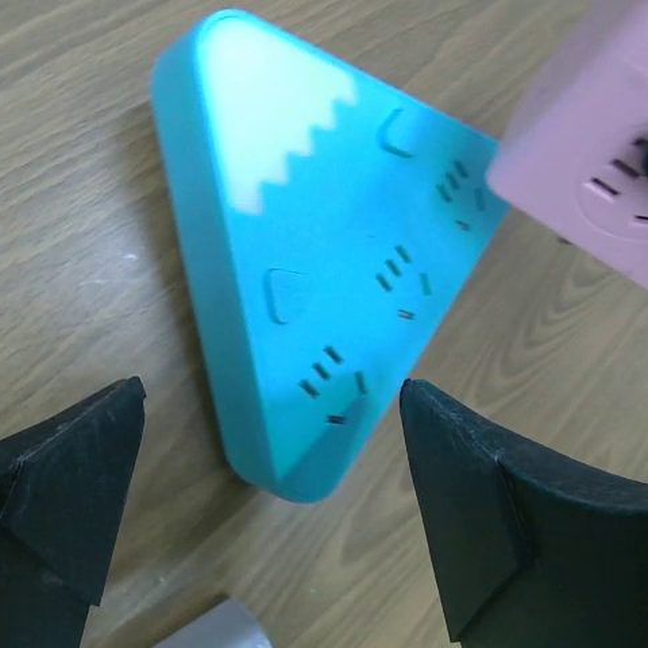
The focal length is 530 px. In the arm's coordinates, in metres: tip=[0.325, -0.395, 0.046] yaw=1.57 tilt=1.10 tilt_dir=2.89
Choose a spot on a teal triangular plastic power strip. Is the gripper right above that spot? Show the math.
Teal triangular plastic power strip: at (338, 215)
Where the gripper would land: (272, 389)
Offset right in the image ≈ 0.016 m
Offset up in the image ≈ 0.049 m
Image right, in the arm's axes = (cos(yaw), sin(yaw)) = (cos(1.57), sin(1.57)) = (0.001, 1.000)
Image up, in the arm's axes = (-sin(yaw), cos(yaw)) = (-1.000, 0.001)
Move = offset right × image right + offset up × image up = 0.016 × (0.001, 1.000) + 0.049 × (-1.000, 0.001) = (-0.049, 0.016) m
New position = tip + move = (0.325, -0.395) + (-0.049, 0.016) = (0.276, -0.379) m
Distance to move = √((-0.049)² + 0.016²) = 0.052 m
Lined up (within 0.02 m)? 0.052 ≥ 0.02, so no
